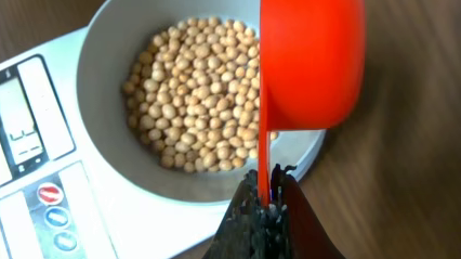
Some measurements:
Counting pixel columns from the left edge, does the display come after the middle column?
no
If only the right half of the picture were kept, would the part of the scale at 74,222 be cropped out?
yes
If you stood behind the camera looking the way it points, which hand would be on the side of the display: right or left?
left
